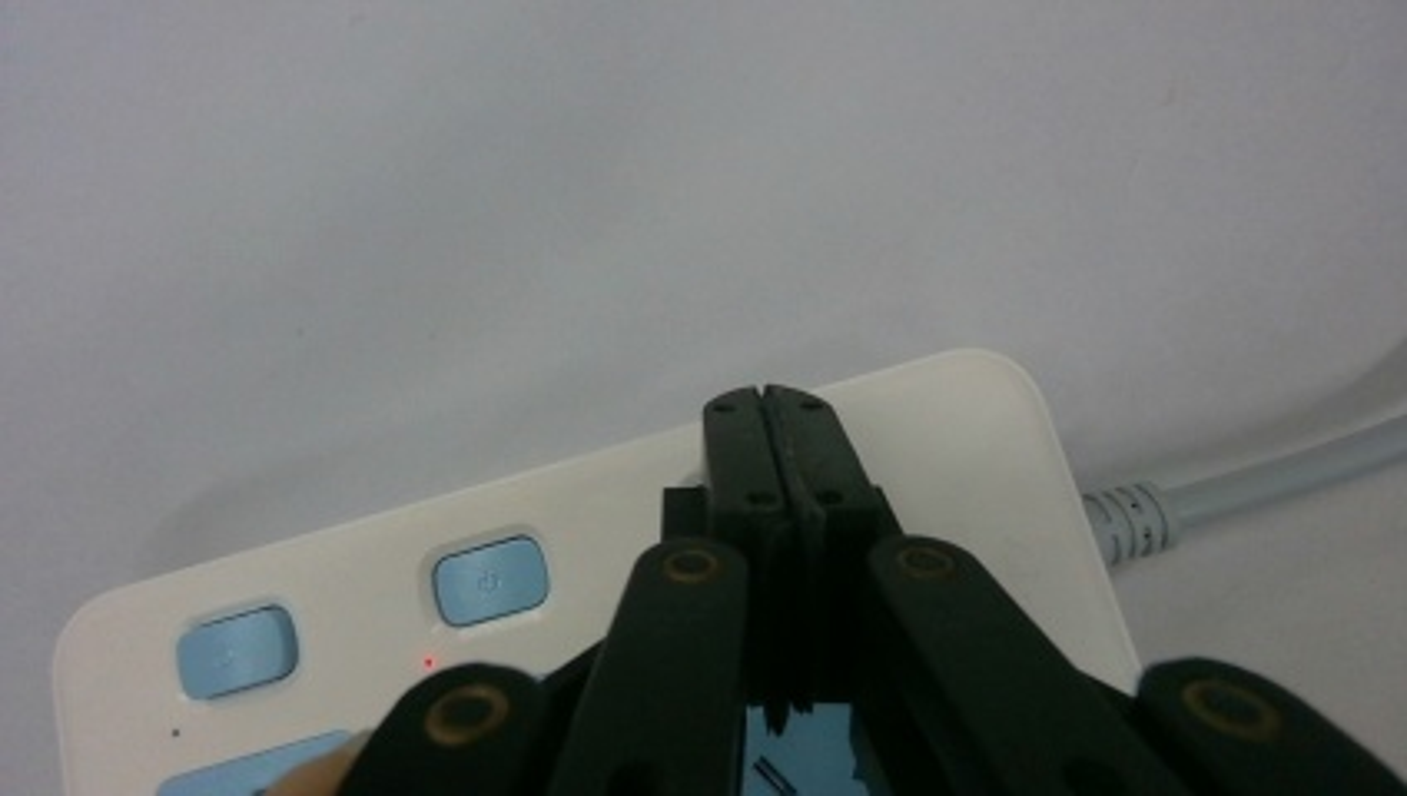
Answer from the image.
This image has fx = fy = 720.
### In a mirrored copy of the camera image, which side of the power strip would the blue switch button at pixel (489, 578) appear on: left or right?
right

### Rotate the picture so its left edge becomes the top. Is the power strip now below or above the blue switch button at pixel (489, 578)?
below

